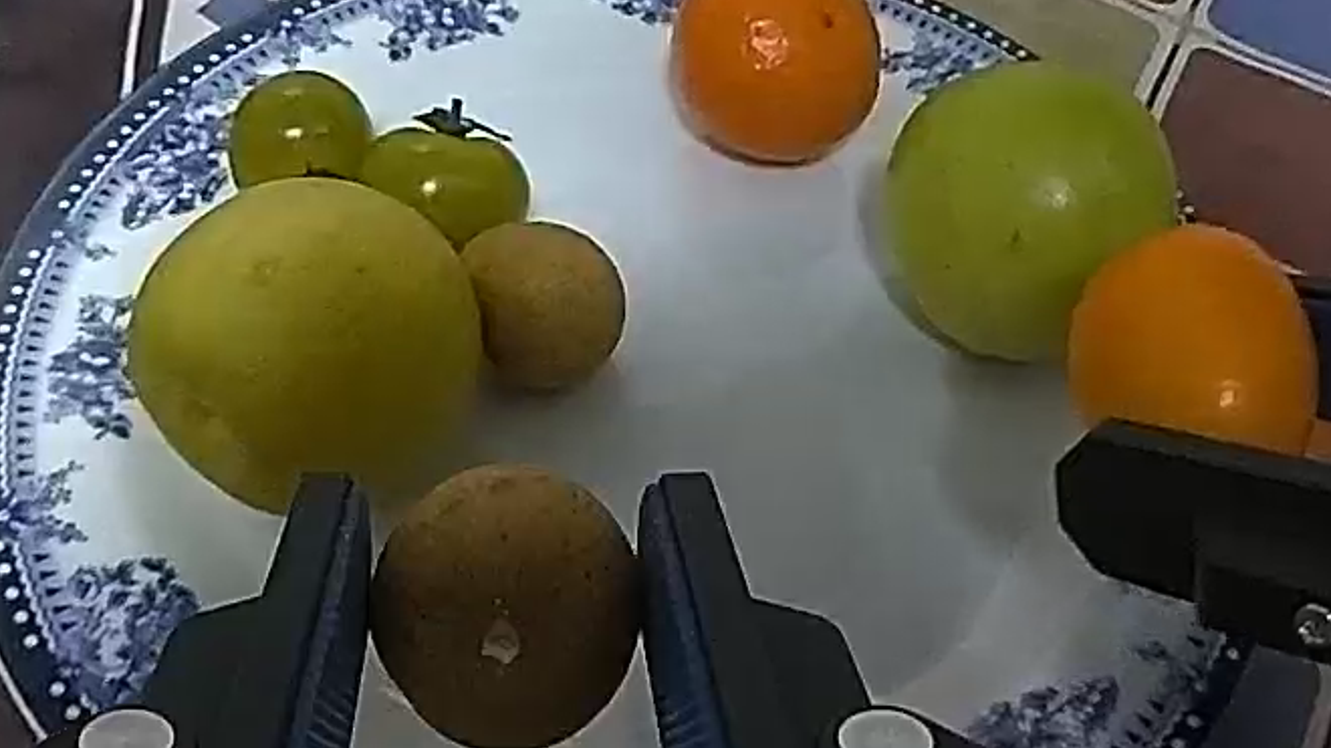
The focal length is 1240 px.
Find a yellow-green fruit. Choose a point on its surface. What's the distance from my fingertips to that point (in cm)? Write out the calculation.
Where the fingertips would meet: pixel (499, 518), depth ≈ 13.1 cm
Yellow-green fruit: pixel (307, 339), depth ≈ 15.7 cm
Ahead = object depth - fingertip depth = 15.7 - 13.1 = 2.6 cm
Right of the fingertips ≈ -2.5 cm
Down from the fingertips ≈ -1.6 cm
Straight-line distance = √(ahead² + right² + down²) = √(2.6² + (-2.5)² + (-1.6)²) = 3.9 cm
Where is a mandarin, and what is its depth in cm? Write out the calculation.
Position in the image: (775, 53)
Edge pixels: (670, 54), (882, 54)
Apparent span = 882 - 670 = 212 px
Actual span ≈ 4.0 cm
Depth = focal length × actual span / apparent span = 1240 × 4.0 / 212 = 23.4 cm
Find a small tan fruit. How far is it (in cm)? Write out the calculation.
Position in the image: (543, 305)
Edge pixels: (530, 222), (572, 388)
Apparent span = √((572 - 530)² + (388 - 222)²) = 171 px
Actual span ≈ 2.7 cm
Depth = focal length × actual span / apparent span = 1240 × 2.7 / 171 = 19.6 cm
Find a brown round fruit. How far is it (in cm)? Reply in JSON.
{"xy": [509, 611], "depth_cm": 10.8}
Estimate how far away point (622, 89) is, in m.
0.249
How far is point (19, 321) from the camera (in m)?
0.199
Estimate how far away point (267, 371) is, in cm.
15.5
